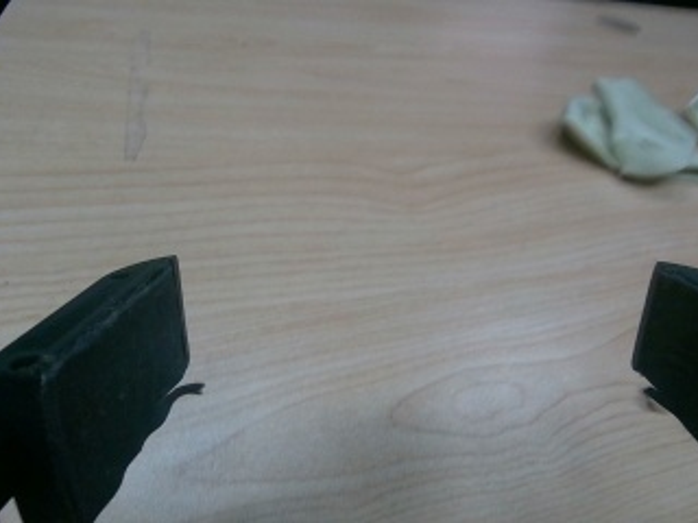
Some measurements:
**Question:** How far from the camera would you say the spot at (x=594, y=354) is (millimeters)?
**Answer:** 162 mm.

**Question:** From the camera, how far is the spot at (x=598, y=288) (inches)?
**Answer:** It's roughly 7.4 in from the lens.

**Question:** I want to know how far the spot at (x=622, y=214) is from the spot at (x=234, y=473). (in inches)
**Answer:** 8.3 in

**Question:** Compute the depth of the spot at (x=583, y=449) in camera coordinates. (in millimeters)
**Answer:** Approximately 135 mm.

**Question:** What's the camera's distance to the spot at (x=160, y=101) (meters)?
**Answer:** Maybe 0.249 m.

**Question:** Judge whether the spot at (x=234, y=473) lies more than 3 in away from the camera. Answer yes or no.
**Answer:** yes

